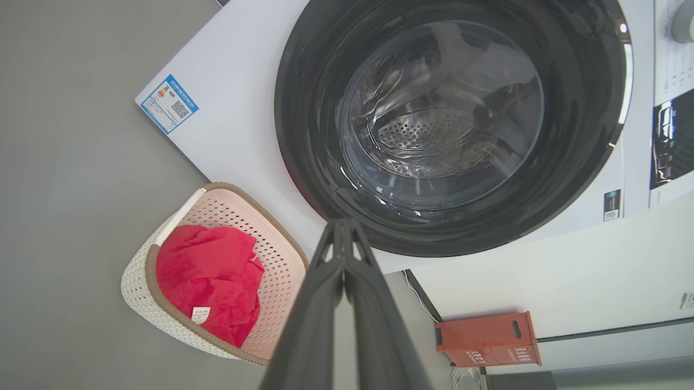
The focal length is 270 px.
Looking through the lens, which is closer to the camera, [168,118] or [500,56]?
[500,56]

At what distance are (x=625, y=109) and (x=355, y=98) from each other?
1.206 feet

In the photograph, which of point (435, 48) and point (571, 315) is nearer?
point (435, 48)

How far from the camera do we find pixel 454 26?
13.34 inches

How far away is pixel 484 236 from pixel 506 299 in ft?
3.549

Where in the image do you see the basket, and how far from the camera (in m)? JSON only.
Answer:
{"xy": [141, 287], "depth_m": 0.336}

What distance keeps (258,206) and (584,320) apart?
1.725 m

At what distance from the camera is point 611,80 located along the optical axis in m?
0.310

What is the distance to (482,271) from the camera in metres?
1.212

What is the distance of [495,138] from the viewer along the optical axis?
0.430 meters

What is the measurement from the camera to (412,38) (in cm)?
36.3

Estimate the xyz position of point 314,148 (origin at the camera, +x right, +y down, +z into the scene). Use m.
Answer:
(-0.053, -0.063, 0.448)

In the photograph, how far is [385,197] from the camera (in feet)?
1.646

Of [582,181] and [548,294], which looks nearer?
[582,181]

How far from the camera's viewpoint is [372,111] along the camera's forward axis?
455 mm

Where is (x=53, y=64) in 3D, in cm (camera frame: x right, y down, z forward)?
(-50.3, -21.1, 42.5)

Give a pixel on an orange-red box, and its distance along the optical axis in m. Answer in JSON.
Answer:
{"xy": [487, 338], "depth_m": 1.293}

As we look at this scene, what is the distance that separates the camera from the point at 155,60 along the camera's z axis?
593 mm

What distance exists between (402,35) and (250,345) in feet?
1.919
